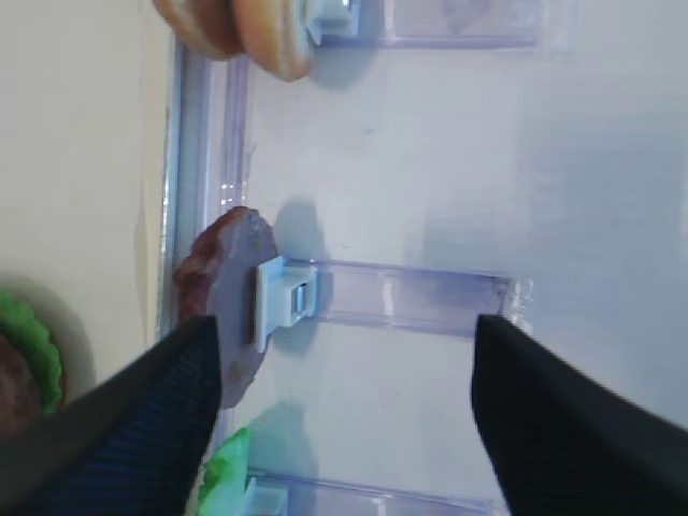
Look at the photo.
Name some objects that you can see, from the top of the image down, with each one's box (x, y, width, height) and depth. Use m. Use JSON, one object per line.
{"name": "bread bun", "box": [232, 0, 81, 82], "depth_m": 0.208}
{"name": "bread bun", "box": [153, 0, 90, 60], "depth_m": 0.212}
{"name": "clear plastic tray", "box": [159, 0, 405, 516], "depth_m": 0.297}
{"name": "brown meat patty", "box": [174, 206, 103, 202], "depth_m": 0.210}
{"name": "brown meat patty", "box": [0, 335, 41, 105], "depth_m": 0.283}

